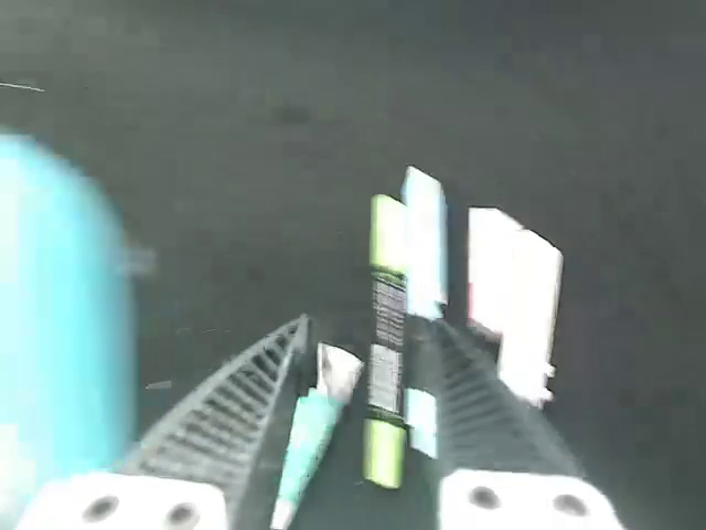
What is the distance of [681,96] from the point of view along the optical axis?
0.280m

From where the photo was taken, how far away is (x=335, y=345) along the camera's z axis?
250 mm

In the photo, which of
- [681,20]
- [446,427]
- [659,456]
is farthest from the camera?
[681,20]

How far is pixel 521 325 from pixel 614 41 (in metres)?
0.185

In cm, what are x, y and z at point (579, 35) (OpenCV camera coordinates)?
(14.0, -13.4, 30.2)

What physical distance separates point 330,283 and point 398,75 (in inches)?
5.45

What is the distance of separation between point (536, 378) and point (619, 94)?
0.558 feet

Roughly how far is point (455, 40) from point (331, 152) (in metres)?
0.107

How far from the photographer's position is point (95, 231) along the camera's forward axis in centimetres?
29.0

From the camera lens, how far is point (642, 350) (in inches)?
9.19

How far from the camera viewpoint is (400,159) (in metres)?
0.285

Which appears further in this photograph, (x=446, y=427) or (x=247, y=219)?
(x=247, y=219)

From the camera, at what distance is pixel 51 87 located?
0.338 m

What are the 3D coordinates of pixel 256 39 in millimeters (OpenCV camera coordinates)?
(-59, -144, 331)

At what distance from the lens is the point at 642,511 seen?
0.691 feet

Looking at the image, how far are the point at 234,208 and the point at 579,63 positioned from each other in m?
0.218

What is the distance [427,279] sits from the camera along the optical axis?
257 mm

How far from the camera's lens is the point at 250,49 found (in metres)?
0.329

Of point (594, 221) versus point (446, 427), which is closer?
point (446, 427)

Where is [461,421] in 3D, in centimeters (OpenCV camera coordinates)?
(2.2, 3.1, 9.5)

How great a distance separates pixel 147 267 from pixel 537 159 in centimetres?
22.3

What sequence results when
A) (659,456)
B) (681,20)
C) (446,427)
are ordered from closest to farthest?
(446,427) < (659,456) < (681,20)
